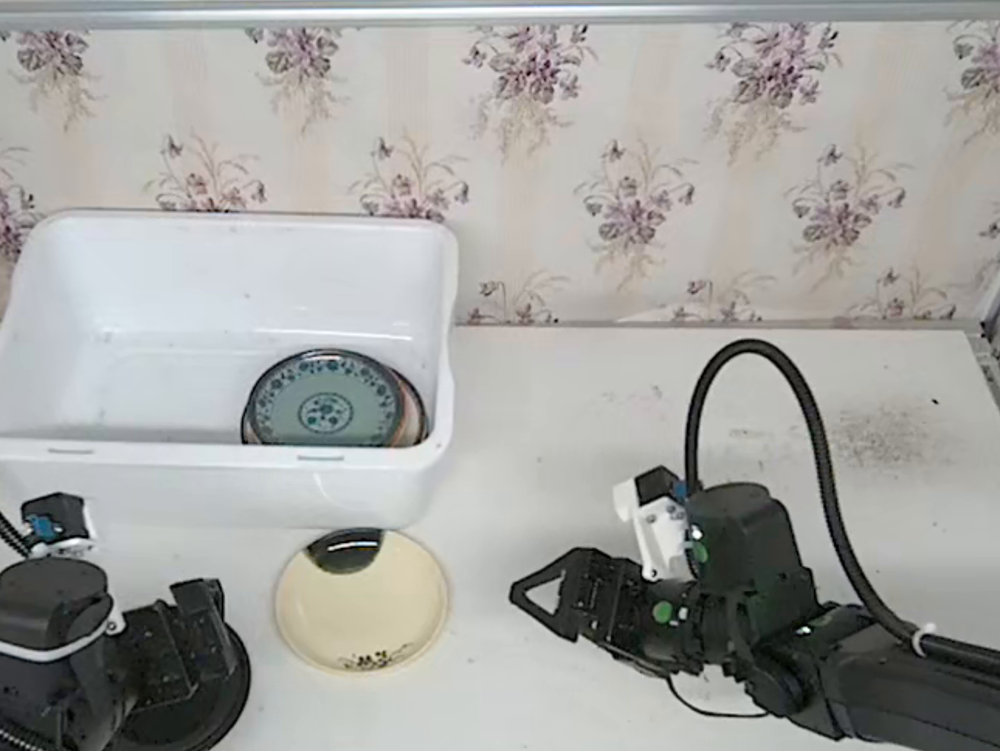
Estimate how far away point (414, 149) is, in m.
1.148
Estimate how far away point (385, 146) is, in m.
1.147
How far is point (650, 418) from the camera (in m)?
1.180
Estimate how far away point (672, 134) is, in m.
1.140
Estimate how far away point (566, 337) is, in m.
1.264
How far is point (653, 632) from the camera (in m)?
0.802
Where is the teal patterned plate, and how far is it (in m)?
(315, 396), 1.116 m
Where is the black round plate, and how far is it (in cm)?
(202, 709), 93.4 cm
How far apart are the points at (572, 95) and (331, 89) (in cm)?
23.6
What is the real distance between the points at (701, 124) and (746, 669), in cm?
62.6
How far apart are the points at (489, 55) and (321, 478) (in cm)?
43.3
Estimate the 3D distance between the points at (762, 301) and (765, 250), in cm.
6.8
